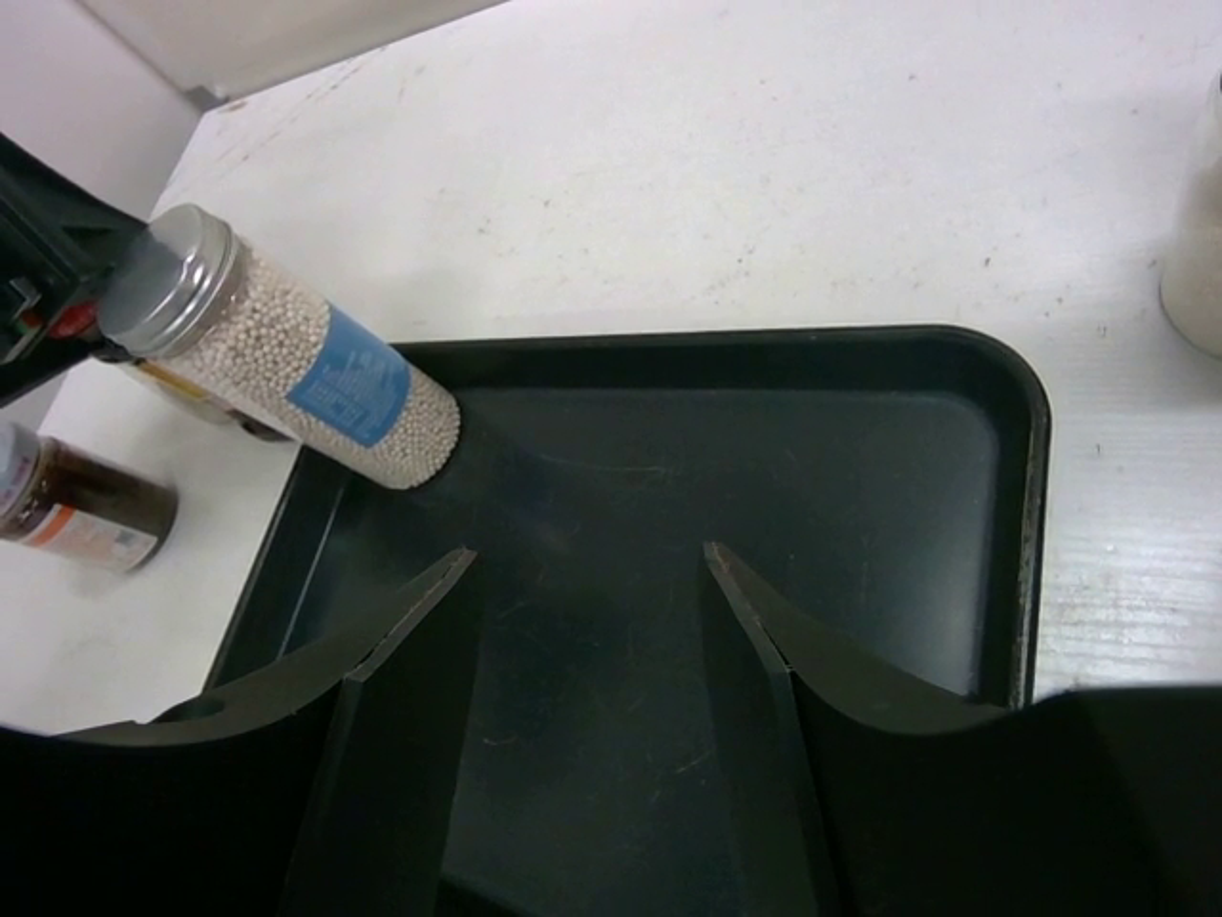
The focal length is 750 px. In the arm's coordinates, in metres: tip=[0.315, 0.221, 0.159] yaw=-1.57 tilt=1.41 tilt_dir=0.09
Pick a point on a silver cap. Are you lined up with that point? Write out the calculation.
Silver cap: at (167, 287)
Going straight down, the gripper lands at: (788, 697)
Gap right in the picture ~ -0.158 m
Gap up in the picture ~ 0.125 m
Picture right, in the arm's axes = (cos(yaw), sin(yaw)) = (cos(-1.57), sin(-1.57)) = (0.001, -1.000)
Picture up, in the arm's axes = (-sin(yaw), cos(yaw)) = (1.000, 0.001)
Move = gap right * picture right + gap up * picture up = -0.158 * (0.001, -1.000) + 0.125 * (1.000, 0.001) = (0.125, 0.158) m
Target = tip + move = (0.315, 0.221) + (0.125, 0.158) = (0.440, 0.379) m
Distance to move = sqrt(0.125**2 + 0.158**2) = 0.201 m
Lined up (within 0.02 m)? 0.201 >= 0.02, so no
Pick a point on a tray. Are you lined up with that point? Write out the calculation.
Tray: at (867, 463)
Going straight down, the gripper lands at: (788, 697)
Gap right in the picture ~ 0.040 m
Gap up in the picture ~ 0.079 m
Picture right, in the arm's axes = (cos(yaw), sin(yaw)) = (cos(-1.57), sin(-1.57)) = (0.001, -1.000)
Picture up, in the arm's axes = (-sin(yaw), cos(yaw)) = (1.000, 0.001)
Move = gap right * picture right + gap up * picture up = 0.040 * (0.001, -1.000) + 0.079 * (1.000, 0.001) = (0.079, -0.040) m
Target = tip + move = (0.315, 0.221) + (0.079, -0.040) = (0.394, 0.181) m
Distance to move = sqrt(0.079**2 + (-0.040)**2) = 0.089 m
Lined up (within 0.02 m)? 0.089 >= 0.02, so no
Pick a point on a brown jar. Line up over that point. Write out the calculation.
Brown jar: at (69, 505)
Going straight down, the gripper lands at: (788, 697)
Gap right in the picture ~ -0.370 m
Gap up in the picture ~ 0.128 m
Picture right, in the arm's axes = (cos(yaw), sin(yaw)) = (cos(-1.57), sin(-1.57)) = (0.001, -1.000)
Picture up, in the arm's axes = (-sin(yaw), cos(yaw)) = (1.000, 0.001)
Move = gap right * picture right + gap up * picture up = -0.370 * (0.001, -1.000) + 0.128 * (1.000, 0.001) = (0.128, 0.370) m
Target = tip + move = (0.315, 0.221) + (0.128, 0.370) = (0.443, 0.591) m
Distance to move = sqrt(0.128**2 + 0.370**2) = 0.392 m
Lined up already (within 0.02 m)? 0.392 >= 0.02, so no
